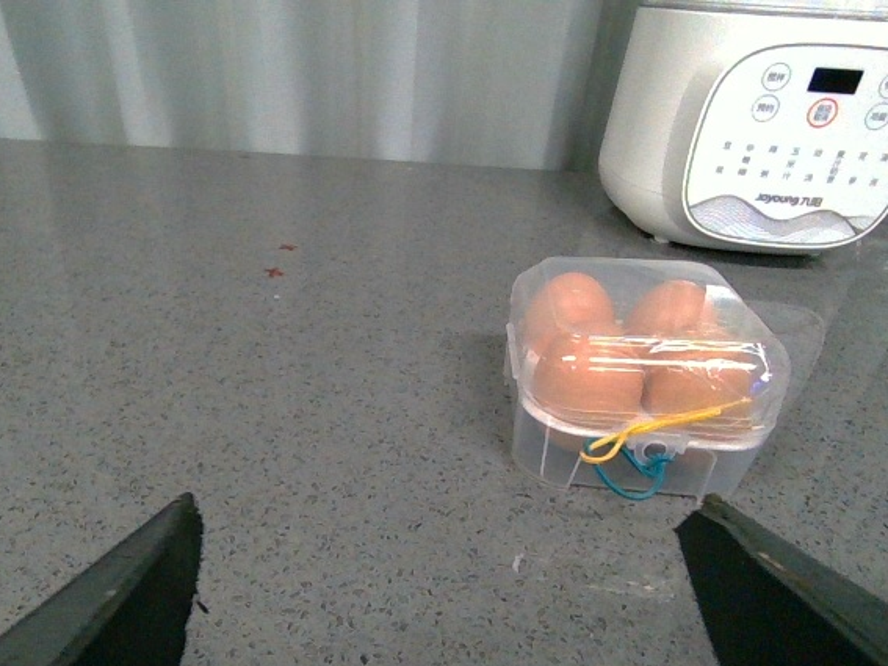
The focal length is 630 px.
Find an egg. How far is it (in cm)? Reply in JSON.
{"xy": [572, 301], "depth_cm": 27.3}
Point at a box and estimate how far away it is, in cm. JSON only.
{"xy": [642, 356], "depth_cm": 23.5}
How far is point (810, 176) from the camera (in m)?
0.432
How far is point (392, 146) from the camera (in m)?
0.708
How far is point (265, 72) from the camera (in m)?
0.673
